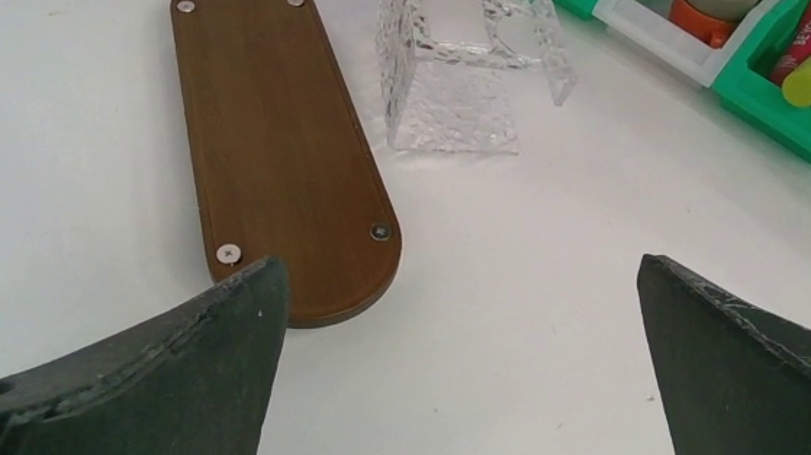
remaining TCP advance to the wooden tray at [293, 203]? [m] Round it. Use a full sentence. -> Along the tool axis, the wooden tray at [293, 203] sits beyond the tool tip by 0.13 m.
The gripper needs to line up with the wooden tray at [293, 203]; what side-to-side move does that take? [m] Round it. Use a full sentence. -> Seen from the wrist camera, the wooden tray at [293, 203] is offset from the fingertips by 0.10 m left.
